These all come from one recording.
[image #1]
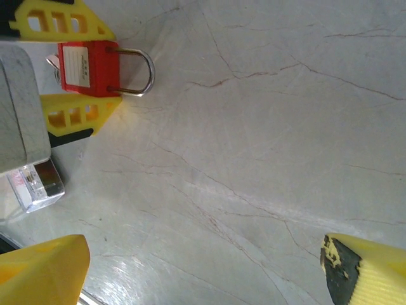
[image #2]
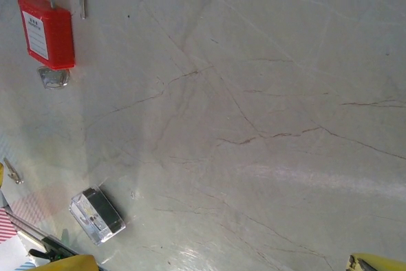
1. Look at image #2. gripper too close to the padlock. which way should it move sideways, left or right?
Right.
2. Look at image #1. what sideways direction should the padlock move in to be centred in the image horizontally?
Right.
